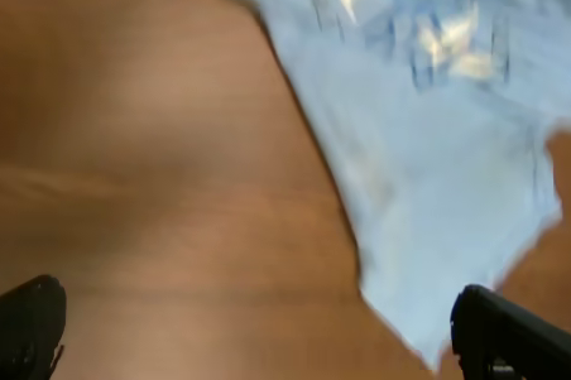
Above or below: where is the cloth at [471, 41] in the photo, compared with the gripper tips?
above
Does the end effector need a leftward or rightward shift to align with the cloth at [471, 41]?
right
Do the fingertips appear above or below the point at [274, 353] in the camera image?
above
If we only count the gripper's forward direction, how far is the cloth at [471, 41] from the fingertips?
268 millimetres
